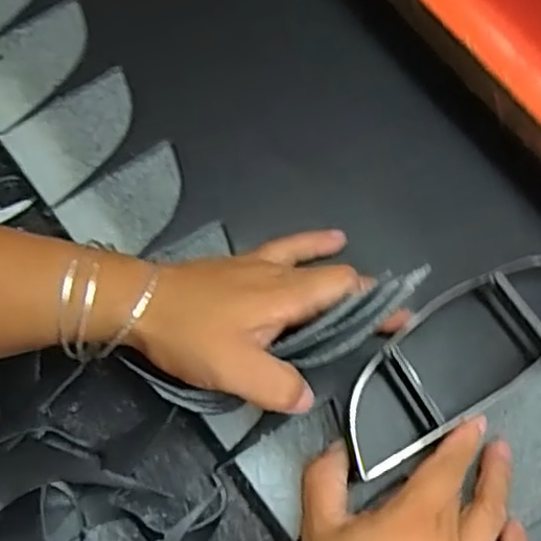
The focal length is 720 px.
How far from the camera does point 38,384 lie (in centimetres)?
42.7

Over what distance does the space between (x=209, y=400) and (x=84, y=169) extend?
6.90 inches

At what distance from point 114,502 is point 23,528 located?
0.176 feet

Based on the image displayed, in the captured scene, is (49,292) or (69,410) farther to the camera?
(69,410)

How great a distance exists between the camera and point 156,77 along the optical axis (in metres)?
0.58

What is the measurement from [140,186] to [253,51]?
15.6 centimetres

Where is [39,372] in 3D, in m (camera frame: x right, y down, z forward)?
(-0.140, 0.062, 0.430)

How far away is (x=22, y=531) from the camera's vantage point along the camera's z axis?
0.39 m

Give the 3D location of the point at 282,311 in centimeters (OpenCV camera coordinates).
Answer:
(0.6, 2.1, 36.4)

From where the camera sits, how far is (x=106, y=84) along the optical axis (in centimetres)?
48.0

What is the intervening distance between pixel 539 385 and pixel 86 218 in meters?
0.29

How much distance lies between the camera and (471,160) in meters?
0.49

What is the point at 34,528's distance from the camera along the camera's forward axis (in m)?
0.39

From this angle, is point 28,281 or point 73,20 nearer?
point 28,281

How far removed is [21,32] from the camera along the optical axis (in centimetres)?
49.0

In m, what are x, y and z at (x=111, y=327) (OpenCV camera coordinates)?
(-0.080, 0.029, 0.361)

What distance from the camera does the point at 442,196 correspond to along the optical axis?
0.50 meters

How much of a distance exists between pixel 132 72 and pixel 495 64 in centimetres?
28.7

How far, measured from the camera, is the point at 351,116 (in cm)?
51.8

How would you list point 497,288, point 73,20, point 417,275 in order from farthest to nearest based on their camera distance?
point 73,20 → point 497,288 → point 417,275

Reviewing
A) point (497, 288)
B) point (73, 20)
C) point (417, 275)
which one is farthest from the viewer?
point (73, 20)

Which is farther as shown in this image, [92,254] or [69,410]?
[69,410]

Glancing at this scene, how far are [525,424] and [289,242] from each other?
0.566ft
